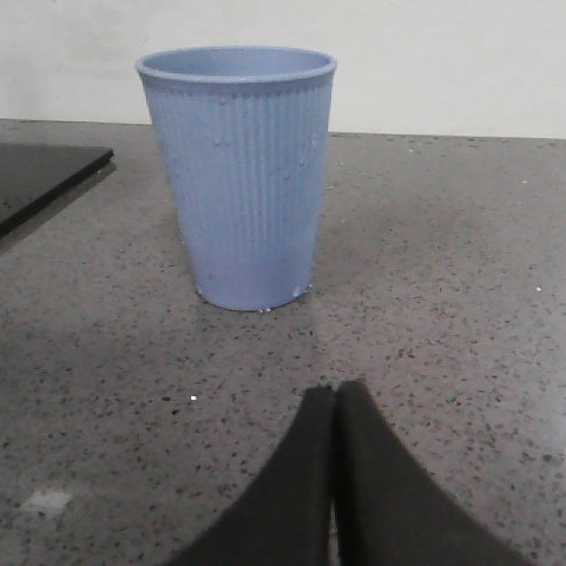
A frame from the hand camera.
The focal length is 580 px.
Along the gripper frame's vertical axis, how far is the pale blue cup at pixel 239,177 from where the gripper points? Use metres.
Up by 0.025 metres

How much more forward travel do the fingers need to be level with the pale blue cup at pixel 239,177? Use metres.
0.132 metres

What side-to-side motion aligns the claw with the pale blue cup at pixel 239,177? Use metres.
Left by 0.039 metres

